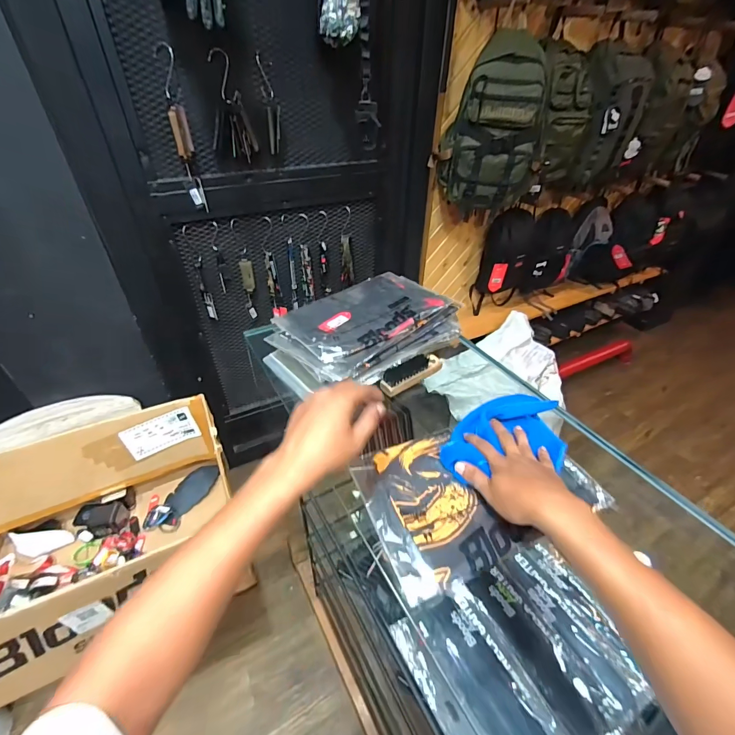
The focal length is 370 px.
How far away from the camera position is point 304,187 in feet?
4.112

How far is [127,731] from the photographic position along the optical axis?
28.3 centimetres

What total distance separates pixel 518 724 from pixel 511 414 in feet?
1.412

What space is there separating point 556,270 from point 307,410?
1934 mm

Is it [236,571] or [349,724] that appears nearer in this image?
[236,571]

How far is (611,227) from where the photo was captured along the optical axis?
1.891 meters

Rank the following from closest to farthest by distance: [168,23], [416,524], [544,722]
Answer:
[416,524] → [544,722] → [168,23]

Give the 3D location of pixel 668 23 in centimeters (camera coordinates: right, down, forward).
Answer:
(115.8, -132.4, 143.1)

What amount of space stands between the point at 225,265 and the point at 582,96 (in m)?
1.367

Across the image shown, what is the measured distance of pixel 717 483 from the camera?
6.270 feet

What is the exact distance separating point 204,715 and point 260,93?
186.7 centimetres

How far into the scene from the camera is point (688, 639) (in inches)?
11.60

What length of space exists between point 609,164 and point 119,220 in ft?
5.766

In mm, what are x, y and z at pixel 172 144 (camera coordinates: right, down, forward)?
(-539, -615, 1028)

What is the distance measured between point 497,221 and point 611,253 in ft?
2.712

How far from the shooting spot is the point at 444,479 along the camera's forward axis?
51.5cm

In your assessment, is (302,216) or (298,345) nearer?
(298,345)

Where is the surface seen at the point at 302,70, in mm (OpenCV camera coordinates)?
(-191, -869, 1089)

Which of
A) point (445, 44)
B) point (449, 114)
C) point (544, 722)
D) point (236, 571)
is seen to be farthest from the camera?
point (449, 114)

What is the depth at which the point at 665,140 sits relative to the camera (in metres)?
1.712

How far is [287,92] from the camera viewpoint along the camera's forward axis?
1093 mm

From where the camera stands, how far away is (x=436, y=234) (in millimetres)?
1597

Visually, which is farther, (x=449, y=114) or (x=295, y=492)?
(x=449, y=114)
